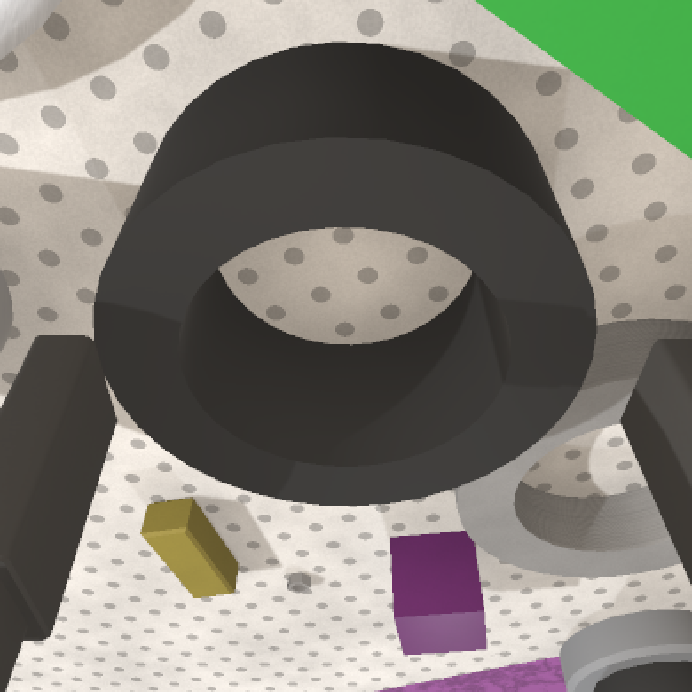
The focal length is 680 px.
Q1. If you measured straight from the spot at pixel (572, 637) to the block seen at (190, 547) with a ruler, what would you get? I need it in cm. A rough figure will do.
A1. Roughly 21 centimetres in a straight line.

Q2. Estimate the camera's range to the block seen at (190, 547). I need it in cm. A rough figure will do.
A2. Somewhere near 27 centimetres.

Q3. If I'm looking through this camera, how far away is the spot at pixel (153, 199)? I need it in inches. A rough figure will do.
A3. 5 inches from the camera.

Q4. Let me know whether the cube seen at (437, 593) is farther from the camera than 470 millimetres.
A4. No

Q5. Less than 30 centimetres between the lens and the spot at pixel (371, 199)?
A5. Yes

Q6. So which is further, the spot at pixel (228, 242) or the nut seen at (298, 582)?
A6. It's the nut seen at (298, 582).

